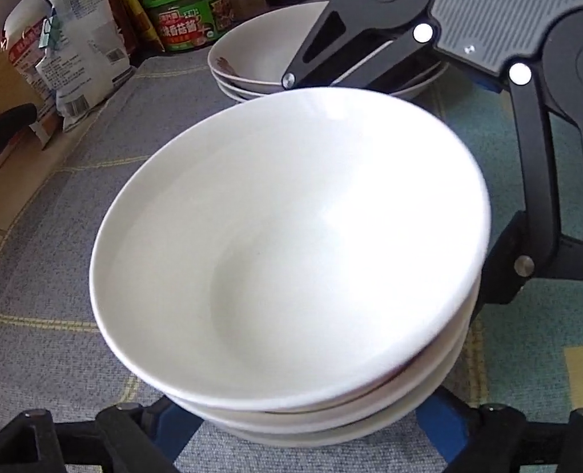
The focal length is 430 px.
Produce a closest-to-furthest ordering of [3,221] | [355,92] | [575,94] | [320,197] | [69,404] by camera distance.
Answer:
[575,94] < [355,92] < [320,197] < [69,404] < [3,221]

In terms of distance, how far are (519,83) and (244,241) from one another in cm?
11.0

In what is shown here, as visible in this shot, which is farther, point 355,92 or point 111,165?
point 111,165

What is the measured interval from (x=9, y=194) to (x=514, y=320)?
1.365 feet

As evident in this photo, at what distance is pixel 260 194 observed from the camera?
0.510ft

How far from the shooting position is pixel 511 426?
0.08 m

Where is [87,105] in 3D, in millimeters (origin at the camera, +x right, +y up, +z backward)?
(-216, 144, -402)

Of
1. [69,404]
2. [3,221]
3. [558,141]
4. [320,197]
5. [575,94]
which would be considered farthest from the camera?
[3,221]

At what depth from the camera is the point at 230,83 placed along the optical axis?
0.28 m

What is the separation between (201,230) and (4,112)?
29.5cm

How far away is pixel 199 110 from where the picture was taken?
0.35m

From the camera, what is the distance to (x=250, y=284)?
14.5 centimetres

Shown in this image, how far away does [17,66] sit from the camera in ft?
1.20

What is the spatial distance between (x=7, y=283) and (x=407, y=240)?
0.27 metres

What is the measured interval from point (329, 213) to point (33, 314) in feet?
0.66

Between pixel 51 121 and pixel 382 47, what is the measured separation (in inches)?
14.79

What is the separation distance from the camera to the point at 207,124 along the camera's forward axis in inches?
5.72

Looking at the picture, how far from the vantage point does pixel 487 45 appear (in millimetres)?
122

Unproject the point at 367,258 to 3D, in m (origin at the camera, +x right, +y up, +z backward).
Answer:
(0.025, -0.007, -0.141)

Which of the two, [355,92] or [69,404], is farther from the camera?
[69,404]

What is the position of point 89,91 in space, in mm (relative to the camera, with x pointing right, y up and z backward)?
(-213, 158, -396)

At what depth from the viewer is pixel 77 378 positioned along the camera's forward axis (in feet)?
0.64
